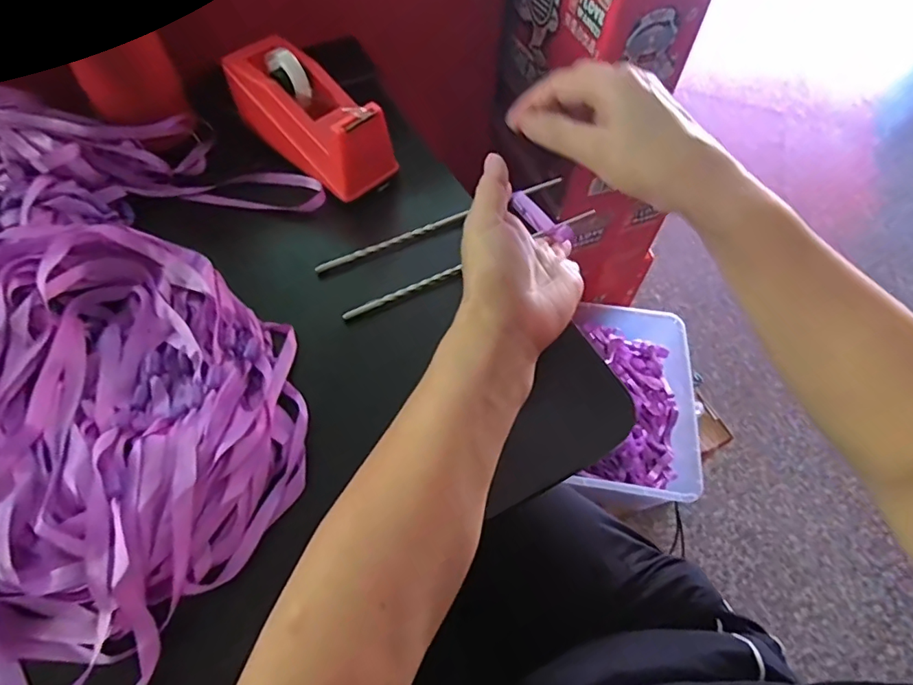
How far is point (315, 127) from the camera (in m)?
0.404
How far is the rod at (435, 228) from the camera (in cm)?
43.5
